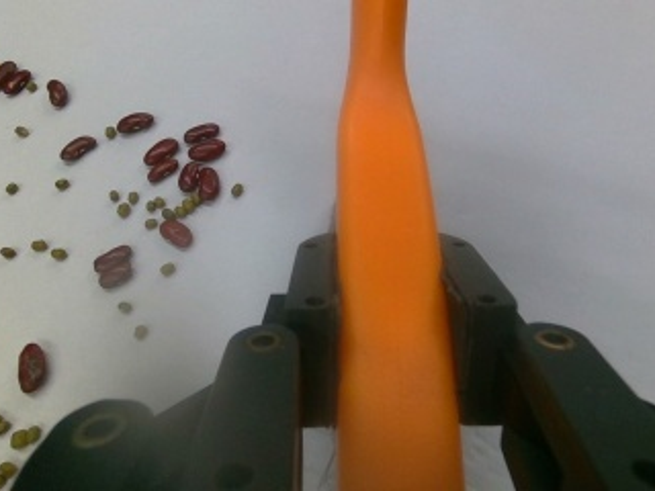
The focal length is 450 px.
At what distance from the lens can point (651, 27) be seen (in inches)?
8.67

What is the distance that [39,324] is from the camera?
0.541 ft

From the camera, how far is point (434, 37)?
0.227 meters

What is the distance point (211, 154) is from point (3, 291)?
0.096 meters

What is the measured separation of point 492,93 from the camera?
0.206 metres

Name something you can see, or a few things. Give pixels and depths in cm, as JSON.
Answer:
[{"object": "orange brush handle", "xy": [389, 307], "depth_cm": 8.1}]

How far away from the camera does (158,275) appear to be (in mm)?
171

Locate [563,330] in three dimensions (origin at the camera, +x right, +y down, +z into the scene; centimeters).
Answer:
(3.8, 1.4, 7.0)

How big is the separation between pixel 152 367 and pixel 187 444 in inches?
4.06

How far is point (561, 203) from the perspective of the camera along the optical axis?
0.577 feet

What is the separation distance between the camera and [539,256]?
0.544 feet

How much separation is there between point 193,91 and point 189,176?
55 mm

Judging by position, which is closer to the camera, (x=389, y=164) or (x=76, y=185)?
(x=389, y=164)

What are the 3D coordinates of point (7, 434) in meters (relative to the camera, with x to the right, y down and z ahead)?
(-0.104, 0.062, 0.147)

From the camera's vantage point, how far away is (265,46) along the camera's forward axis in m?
0.230

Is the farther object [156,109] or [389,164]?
[156,109]

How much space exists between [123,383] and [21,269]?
0.067 metres
